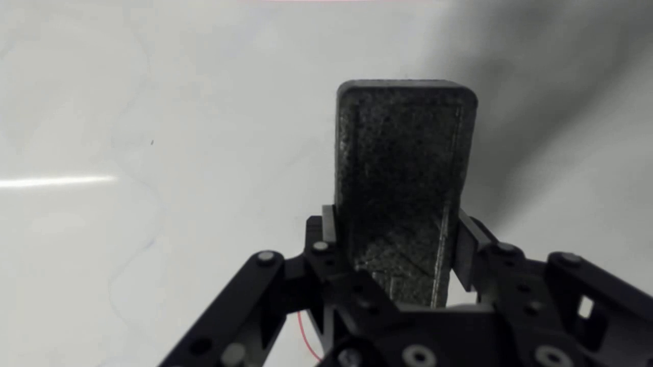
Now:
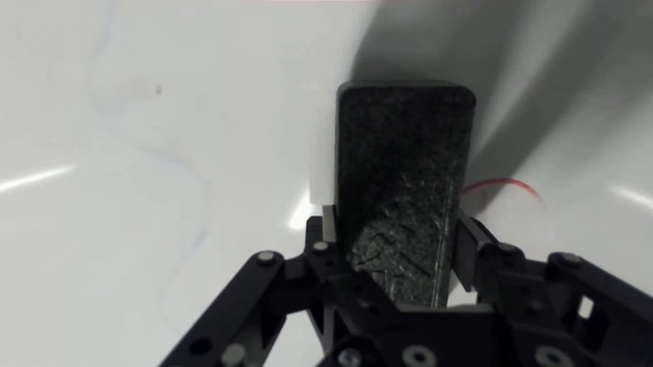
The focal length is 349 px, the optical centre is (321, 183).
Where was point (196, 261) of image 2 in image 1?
[148, 261]
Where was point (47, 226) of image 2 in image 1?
[60, 213]
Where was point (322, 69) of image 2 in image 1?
[254, 151]
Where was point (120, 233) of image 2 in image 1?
[104, 229]
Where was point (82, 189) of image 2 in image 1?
[89, 194]
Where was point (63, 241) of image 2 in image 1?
[66, 226]
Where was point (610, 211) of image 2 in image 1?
hidden
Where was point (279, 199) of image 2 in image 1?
[213, 230]
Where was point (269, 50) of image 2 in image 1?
[224, 133]
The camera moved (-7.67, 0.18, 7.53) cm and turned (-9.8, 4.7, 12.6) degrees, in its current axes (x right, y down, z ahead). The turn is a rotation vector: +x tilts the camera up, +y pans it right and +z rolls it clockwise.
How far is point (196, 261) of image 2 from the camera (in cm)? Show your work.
Same point in image 1: (148, 261)
Lens distortion: small
With the camera's turn undone = (148, 261) rotated by (9.8, -4.7, -12.6) degrees = (133, 242)
Parallax in x = 133 - 196 = -63 px
Pixels from centre = 133 - 321 = -188 px
Depth = (focal length * move right - pixels from centre * move ahead) / parallax = (349 * (-7.67) - (-188) * 7.53) / (-63) = (-2676.83 - (-1415.64)) / (-63) = -1261.19 / (-63) = 20.0 cm
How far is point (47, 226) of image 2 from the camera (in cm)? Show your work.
Same point in image 1: (60, 213)
Lens distortion: small
With the camera's turn undone = (60, 213) rotated by (9.8, -4.7, -12.6) degrees = (24, 216)
Parallax in x = 24 - 47 = -23 px
Pixels from centre = 24 - 321 = -297 px
Depth = (focal length * move right - pixels from centre * move ahead) / parallax = (349 * (-7.67) - (-297) * 7.53) / (-23) = (-2676.83 - (-2236.41)) / (-23) = -440.42 / (-23) = 19.1 cm
